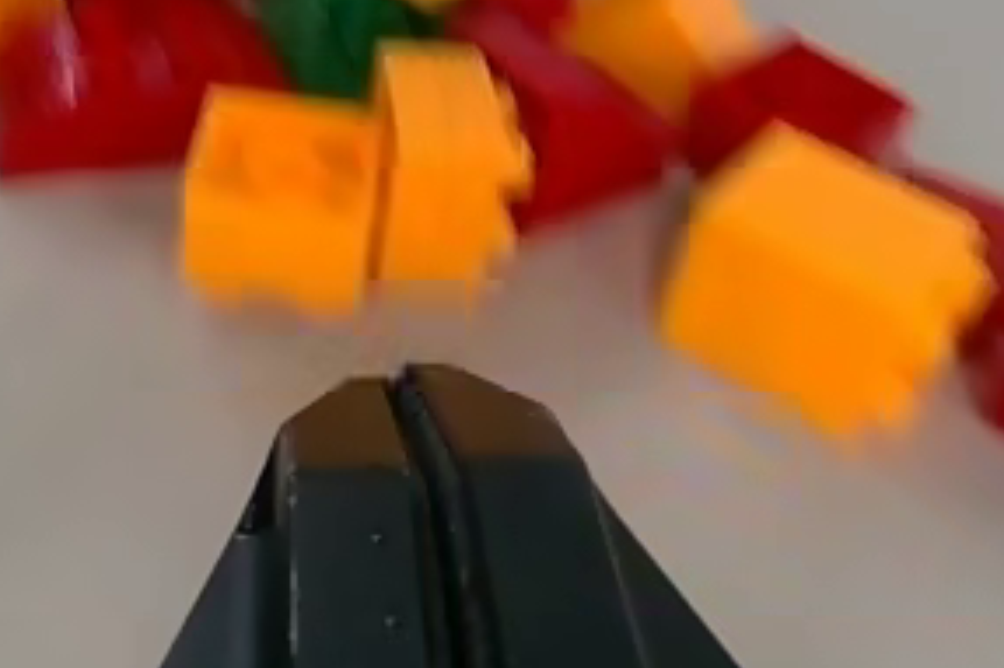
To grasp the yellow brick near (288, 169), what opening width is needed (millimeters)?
31
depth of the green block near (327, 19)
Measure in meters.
0.258
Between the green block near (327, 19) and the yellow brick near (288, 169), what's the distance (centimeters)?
4.1
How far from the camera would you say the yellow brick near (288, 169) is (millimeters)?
231
